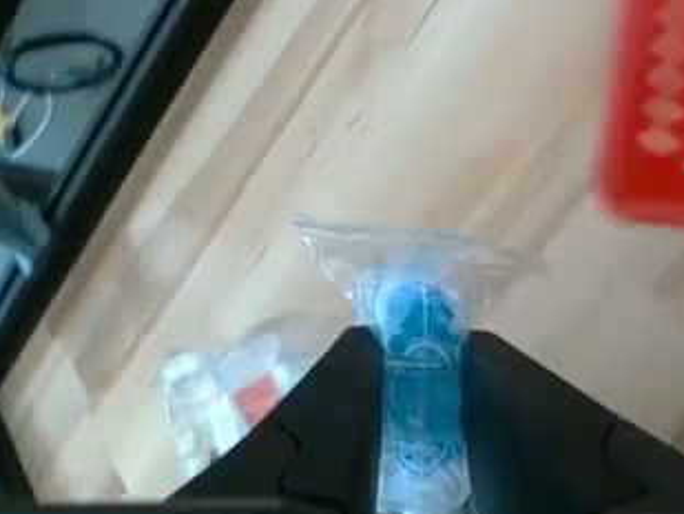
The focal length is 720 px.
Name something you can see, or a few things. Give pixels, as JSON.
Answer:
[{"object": "clear-wrapped blue toothbrush", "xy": [415, 309]}]

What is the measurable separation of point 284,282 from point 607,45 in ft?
0.451

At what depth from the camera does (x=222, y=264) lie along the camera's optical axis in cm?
29.0

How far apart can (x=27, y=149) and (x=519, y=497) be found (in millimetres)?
1984

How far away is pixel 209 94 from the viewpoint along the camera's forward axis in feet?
1.017

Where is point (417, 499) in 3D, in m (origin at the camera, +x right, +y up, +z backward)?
(0.011, -0.036, -0.108)

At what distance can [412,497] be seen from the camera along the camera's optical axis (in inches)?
4.25

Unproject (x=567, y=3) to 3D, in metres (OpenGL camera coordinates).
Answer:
(0.069, 0.077, -0.215)

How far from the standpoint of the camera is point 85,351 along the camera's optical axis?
1.109 ft

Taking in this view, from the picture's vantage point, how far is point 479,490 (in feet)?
0.304

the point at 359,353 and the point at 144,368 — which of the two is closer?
the point at 359,353

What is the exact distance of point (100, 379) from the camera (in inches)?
12.92

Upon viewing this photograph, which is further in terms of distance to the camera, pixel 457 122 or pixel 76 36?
pixel 76 36

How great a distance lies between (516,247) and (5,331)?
0.264 meters

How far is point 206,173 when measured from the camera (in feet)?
0.996

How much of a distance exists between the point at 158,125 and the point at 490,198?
17.3 cm

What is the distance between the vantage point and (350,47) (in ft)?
0.870

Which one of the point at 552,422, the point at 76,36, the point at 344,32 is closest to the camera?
the point at 552,422
